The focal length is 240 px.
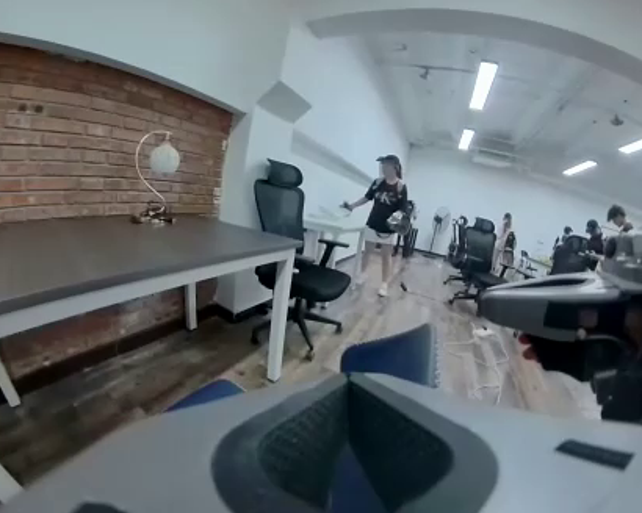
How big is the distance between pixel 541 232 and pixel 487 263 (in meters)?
3.591

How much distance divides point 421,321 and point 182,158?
2.192 meters

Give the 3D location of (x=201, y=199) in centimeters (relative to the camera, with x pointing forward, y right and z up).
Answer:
(131.7, -71.1, 33.8)

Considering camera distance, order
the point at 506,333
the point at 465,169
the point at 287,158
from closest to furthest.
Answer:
the point at 287,158, the point at 506,333, the point at 465,169

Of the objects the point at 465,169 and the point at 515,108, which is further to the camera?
the point at 465,169

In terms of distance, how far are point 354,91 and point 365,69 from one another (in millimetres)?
430

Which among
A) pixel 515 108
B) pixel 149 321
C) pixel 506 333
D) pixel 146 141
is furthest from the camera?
pixel 515 108

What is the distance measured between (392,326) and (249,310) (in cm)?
113.8

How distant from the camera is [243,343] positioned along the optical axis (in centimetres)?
137.0

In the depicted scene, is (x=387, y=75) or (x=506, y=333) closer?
(x=506, y=333)

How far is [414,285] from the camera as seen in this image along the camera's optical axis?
3.023m

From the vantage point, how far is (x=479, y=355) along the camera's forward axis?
148.1cm

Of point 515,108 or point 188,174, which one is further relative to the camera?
point 515,108

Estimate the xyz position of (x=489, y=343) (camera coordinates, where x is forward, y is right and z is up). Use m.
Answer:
(1.667, 1.438, -0.753)

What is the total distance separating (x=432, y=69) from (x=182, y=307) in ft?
12.237

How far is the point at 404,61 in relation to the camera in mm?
2405

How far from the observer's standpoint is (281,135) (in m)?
1.491

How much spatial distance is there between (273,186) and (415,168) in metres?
5.019

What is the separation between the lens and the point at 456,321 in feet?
6.784

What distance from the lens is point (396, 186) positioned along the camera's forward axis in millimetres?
2369

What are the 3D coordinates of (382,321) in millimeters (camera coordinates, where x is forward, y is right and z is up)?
(1915, 521, -555)

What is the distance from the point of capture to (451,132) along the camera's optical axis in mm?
4483

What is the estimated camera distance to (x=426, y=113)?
153.84 inches
